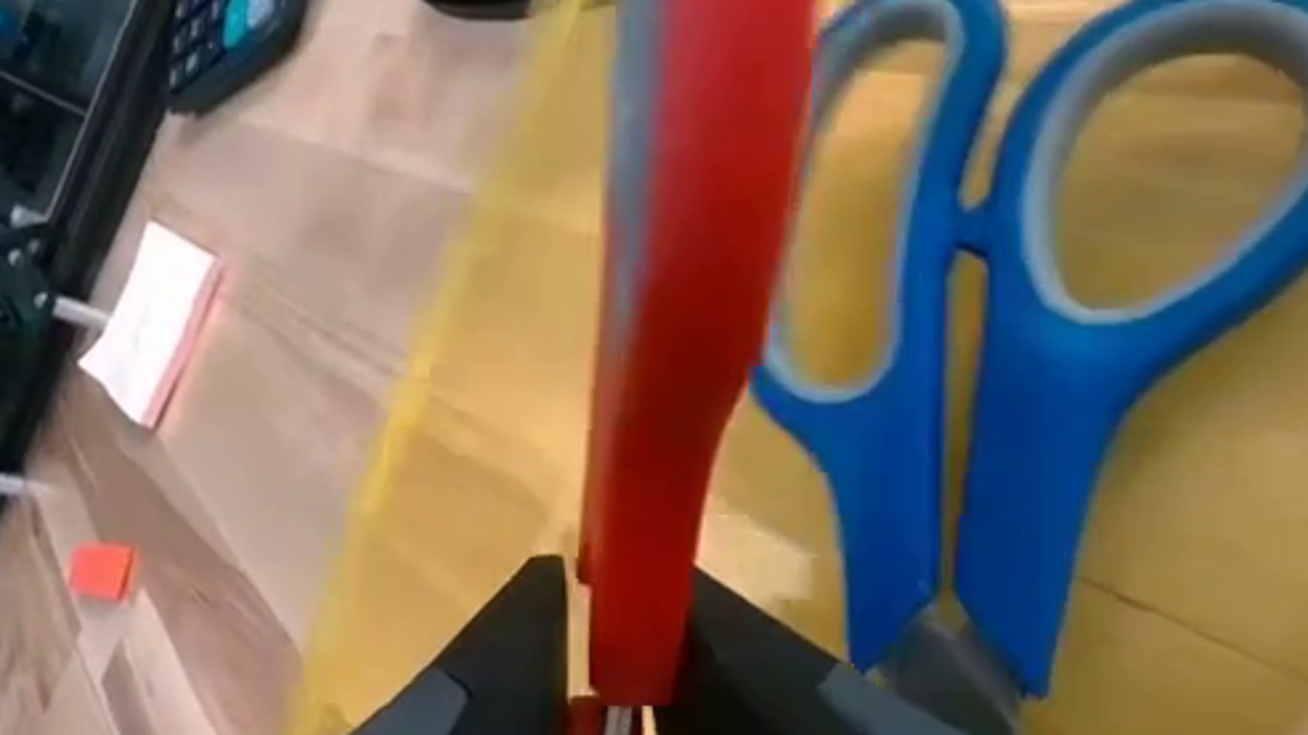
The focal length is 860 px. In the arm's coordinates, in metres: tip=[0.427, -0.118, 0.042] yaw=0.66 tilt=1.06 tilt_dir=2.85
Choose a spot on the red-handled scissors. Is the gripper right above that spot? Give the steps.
Red-handled scissors: at (688, 282)
Where the gripper would land: (806, 636)
Error right in the picture ~ 0.045 m (as if seen from straight overhead; perspective puts the point's pixel left of the landing spot)
Error up in the picture ~ 0.001 m
Picture right, in the arm's axes = (cos(yaw), sin(yaw)) = (cos(0.66), sin(0.66)) = (0.790, 0.613)
Picture up, in the arm's axes = (-sin(yaw), cos(yaw)) = (-0.613, 0.790)
Move = error right * picture right + error up * picture up = 0.045 * (0.790, 0.613) + 0.001 * (-0.613, 0.790) = (0.035, 0.028) m
Target = tip + move = (0.427, -0.118) + (0.035, 0.028) = (0.462, -0.090) m
Distance to move = sqrt(0.035**2 + 0.028**2) = 0.045 m
Lined up (within 0.02 m)? 0.045 >= 0.02, so no
